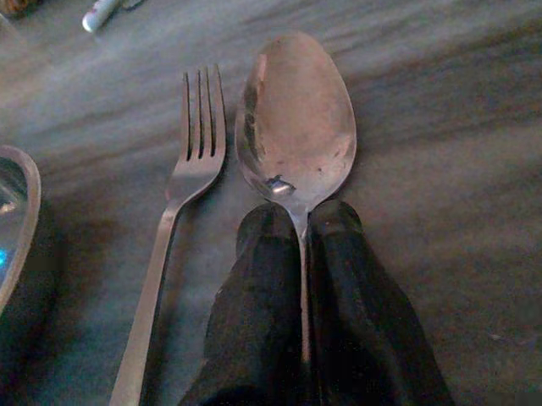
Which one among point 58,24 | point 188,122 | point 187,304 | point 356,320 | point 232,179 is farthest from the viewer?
point 58,24

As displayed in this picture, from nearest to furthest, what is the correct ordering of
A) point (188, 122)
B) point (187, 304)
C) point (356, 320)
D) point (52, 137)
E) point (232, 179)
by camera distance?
1. point (356, 320)
2. point (187, 304)
3. point (232, 179)
4. point (188, 122)
5. point (52, 137)

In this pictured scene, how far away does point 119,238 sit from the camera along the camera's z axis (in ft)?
0.403

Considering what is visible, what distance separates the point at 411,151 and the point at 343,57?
0.048 metres

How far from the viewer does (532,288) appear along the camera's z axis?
71mm

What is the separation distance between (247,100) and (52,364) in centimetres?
10.7

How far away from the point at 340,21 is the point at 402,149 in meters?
0.070

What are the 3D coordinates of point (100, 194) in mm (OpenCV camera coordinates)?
(-69, -1, 141)

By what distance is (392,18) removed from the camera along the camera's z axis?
130 mm

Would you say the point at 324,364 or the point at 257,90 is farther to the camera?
the point at 257,90

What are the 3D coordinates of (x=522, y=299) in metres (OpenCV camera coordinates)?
(0.053, 0.022, 0.071)

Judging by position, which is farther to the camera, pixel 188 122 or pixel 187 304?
pixel 188 122

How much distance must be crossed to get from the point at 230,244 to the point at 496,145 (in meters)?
0.078

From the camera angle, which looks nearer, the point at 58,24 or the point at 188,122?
the point at 188,122

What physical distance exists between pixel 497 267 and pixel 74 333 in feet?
0.394

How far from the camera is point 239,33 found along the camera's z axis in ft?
0.550

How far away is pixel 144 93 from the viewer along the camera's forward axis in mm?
171

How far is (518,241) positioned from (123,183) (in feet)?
0.431

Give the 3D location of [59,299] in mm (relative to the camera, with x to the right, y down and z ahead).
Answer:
(-72, 36, 119)

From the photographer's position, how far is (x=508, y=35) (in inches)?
4.19

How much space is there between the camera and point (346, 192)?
0.329 ft

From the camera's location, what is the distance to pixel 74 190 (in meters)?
0.149

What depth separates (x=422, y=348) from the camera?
63 mm
